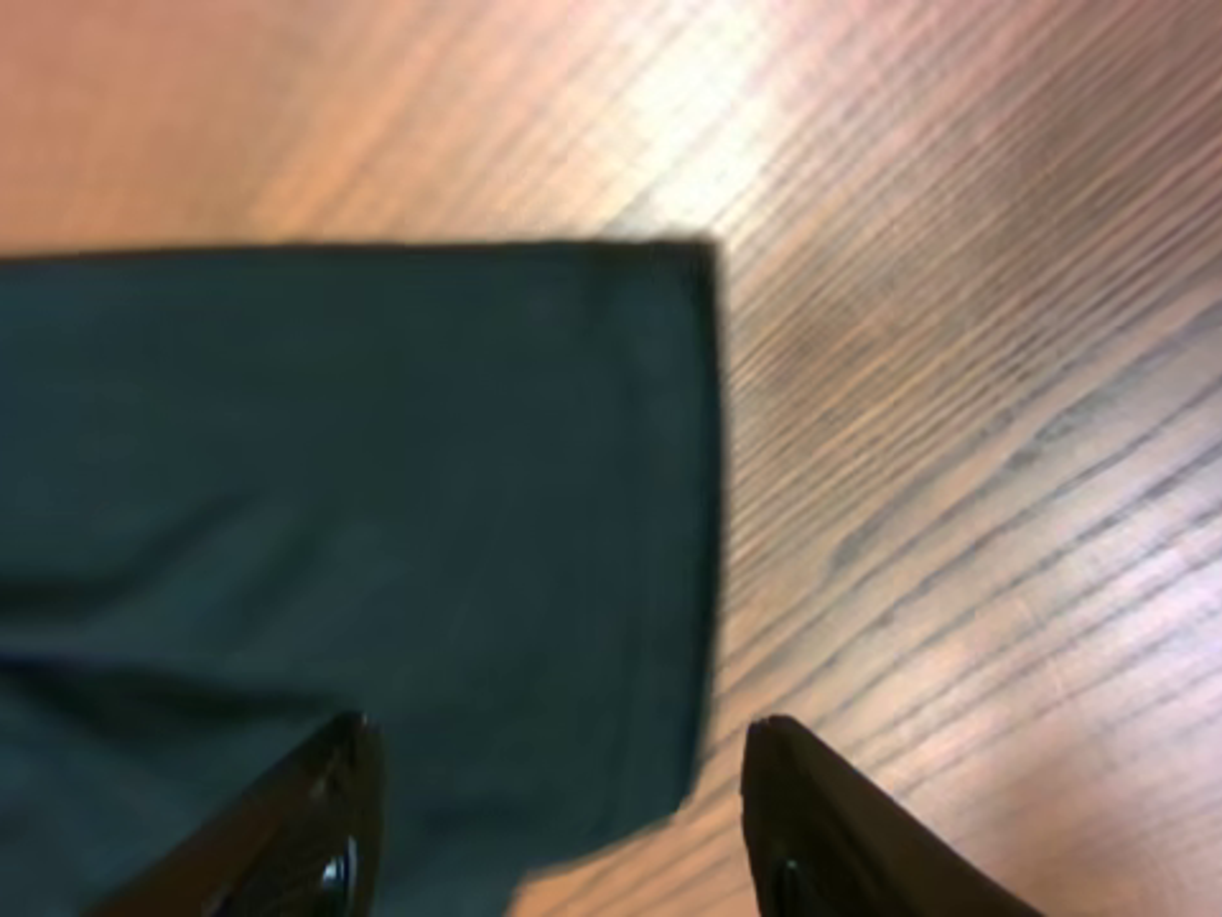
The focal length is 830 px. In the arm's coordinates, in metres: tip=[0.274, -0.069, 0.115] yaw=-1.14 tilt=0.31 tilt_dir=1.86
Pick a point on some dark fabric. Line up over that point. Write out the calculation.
Dark fabric: pixel (197, 497)
Where the gripper would land: (712, 420)
Offset right in the image: about -0.163 m
Offset up in the image: about -0.045 m
Image right, in the arm's axes = (cos(yaw), sin(yaw)) = (cos(-1.14), sin(-1.14)) = (0.418, -0.909)
Image up, in the arm's axes = (-sin(yaw), cos(yaw)) = (0.909, 0.418)
Move = offset right * image right + offset up * image up = -0.163 * (0.418, -0.909) + (-0.045) * (0.909, 0.418) = (-0.109, 0.129) m
New position = tip + move = (0.274, -0.069) + (-0.109, 0.129) = (0.165, 0.060) m
Length of the move = sqrt((-0.109)^2 + 0.129^2) = 0.169 m
Lined up before the move (within 0.02 m)? 0.169 >= 0.02, so no
